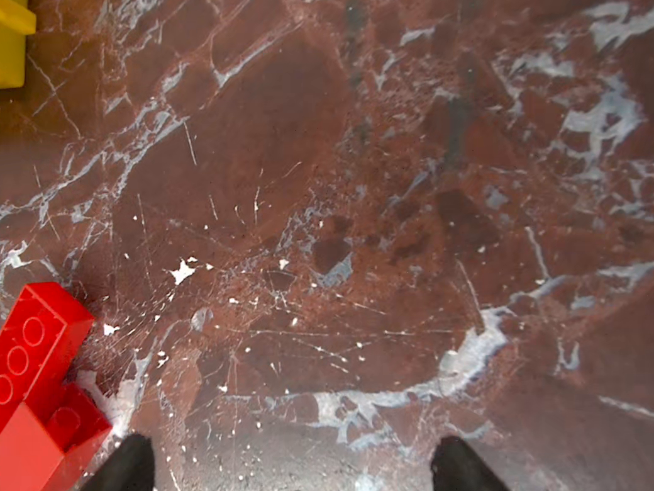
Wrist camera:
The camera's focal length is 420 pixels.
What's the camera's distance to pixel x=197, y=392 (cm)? approx. 20.5 cm
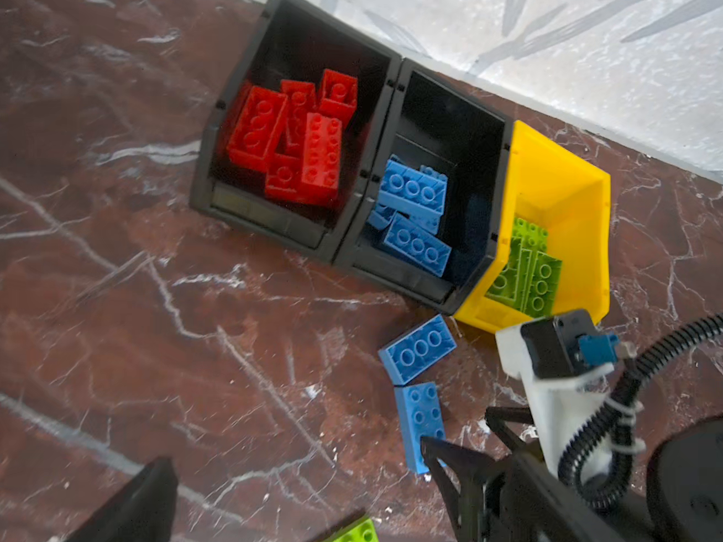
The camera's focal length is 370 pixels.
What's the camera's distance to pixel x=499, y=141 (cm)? approx. 35.7 cm
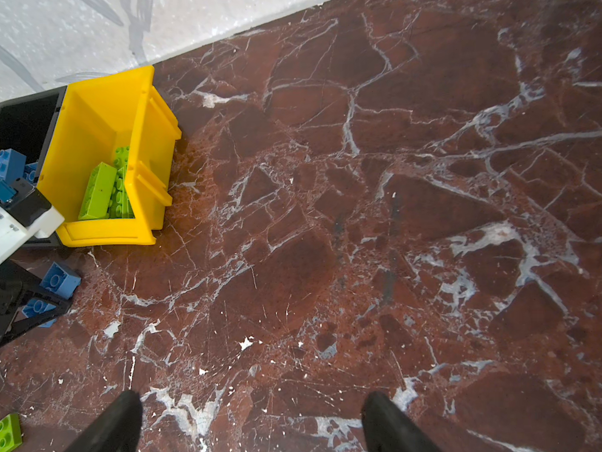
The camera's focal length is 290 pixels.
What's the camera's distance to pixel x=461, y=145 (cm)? approx. 31.3 cm
